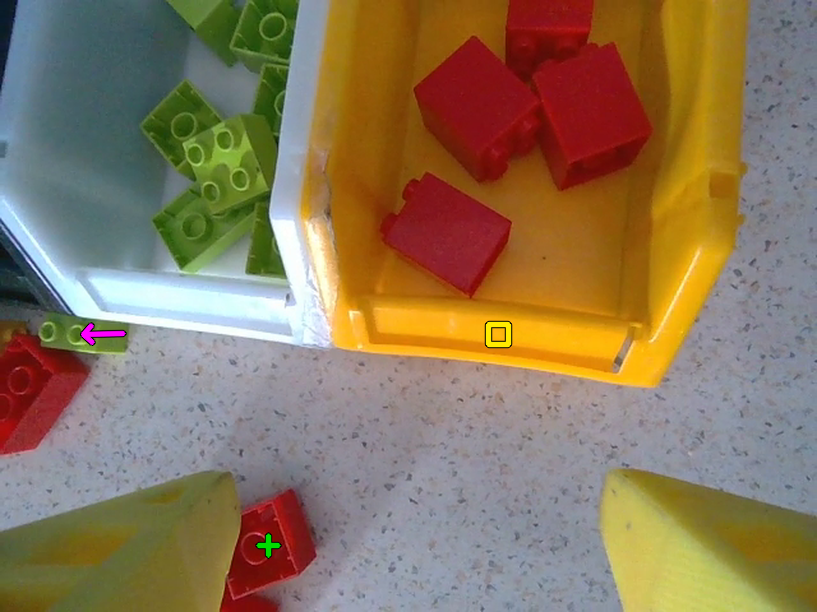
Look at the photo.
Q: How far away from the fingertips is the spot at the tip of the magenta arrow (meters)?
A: 0.202
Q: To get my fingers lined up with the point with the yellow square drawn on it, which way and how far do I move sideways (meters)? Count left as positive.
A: -0.029
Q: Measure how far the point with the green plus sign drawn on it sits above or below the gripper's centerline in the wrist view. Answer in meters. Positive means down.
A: 0.102
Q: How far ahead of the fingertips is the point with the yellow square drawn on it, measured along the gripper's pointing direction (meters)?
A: 0.085
